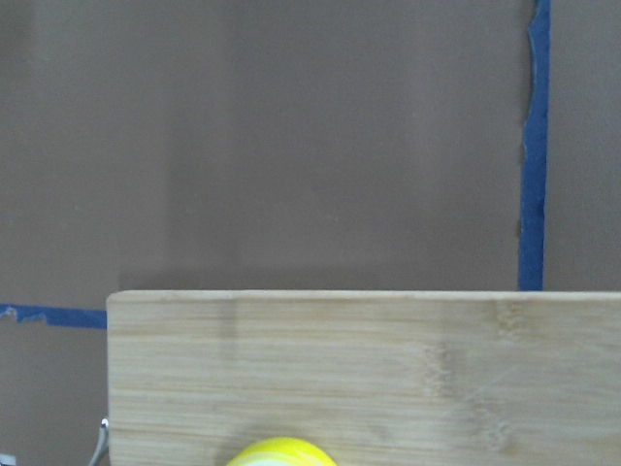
(1) Would you say point (x=168, y=302) sits under 500 mm away from the camera? Reply YES or NO.
Solution: YES
(2) Estimate, in the real 3D scene, the distance from point (x=511, y=395) to point (x=340, y=135). Use mm. Tell me briefly.
Solution: The distance is about 136 mm.
(3) Determine whether point (x=118, y=264) or point (x=240, y=330) is closer to the camera. Tell me briefly.
Solution: Point (x=240, y=330) is closer to the camera.
(4) Nearer to camera: point (x=511, y=395), or point (x=340, y=135)? Tell me briefly.
Solution: Point (x=511, y=395), it seems.
(5) I want to know how far point (x=581, y=181) is from the camera. Use mm. Tell me briefly.
Solution: I'd say 195 mm.
(6) Camera-to-point (x=497, y=383) range? Use mm. Tell me briefly.
Solution: Point (x=497, y=383) sits about 184 mm away.
(7) How far is point (x=168, y=302) from point (x=240, y=330)? Use mm. Tell me briefly.
Solution: Straight line: 38 mm.
(8) If I drew a straight line from point (x=581, y=181) to point (x=497, y=383), how long would it be? Use mm. Tell me briefly.
Solution: I'd say 95 mm.
